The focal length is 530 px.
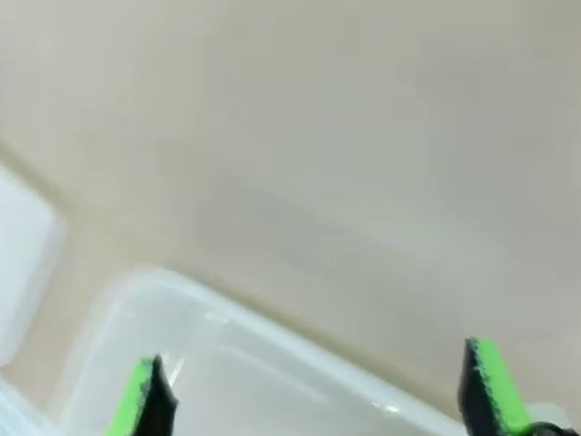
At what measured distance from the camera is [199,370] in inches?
16.29

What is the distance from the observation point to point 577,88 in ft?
1.213

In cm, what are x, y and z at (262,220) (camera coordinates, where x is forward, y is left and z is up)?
(41.9, 2.2, -0.2)

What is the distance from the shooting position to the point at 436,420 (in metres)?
0.360

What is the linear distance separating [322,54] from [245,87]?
0.070 metres

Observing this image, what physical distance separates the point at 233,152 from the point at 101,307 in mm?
179

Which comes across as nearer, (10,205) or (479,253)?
(479,253)

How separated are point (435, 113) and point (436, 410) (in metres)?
0.224

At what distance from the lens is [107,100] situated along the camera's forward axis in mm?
476

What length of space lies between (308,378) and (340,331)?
44 millimetres

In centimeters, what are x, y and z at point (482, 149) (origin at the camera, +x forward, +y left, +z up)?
(38.3, -14.5, 5.2)

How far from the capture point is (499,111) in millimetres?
383

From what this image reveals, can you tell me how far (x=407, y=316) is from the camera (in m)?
0.378

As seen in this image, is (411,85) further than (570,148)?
Yes

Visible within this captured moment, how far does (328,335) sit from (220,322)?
0.088 metres

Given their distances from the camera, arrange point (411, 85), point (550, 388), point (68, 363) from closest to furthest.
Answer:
1. point (550, 388)
2. point (411, 85)
3. point (68, 363)

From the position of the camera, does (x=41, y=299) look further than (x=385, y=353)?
Yes

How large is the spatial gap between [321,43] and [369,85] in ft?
0.188

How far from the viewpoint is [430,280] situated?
1.240ft

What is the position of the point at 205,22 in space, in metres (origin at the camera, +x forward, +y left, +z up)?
(0.461, 0.078, 0.179)

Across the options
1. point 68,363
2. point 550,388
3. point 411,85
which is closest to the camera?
point 550,388

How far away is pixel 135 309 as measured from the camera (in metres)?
0.437

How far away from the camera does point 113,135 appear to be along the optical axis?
0.468m
